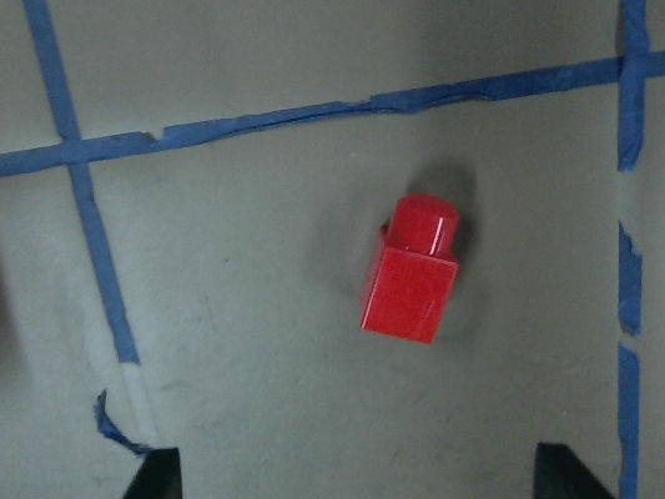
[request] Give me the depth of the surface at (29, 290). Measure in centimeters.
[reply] About 27.0 cm.
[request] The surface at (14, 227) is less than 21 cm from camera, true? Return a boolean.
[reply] False
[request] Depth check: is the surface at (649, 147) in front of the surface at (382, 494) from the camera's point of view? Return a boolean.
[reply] True
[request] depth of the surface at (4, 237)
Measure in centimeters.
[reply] About 26.2 cm.
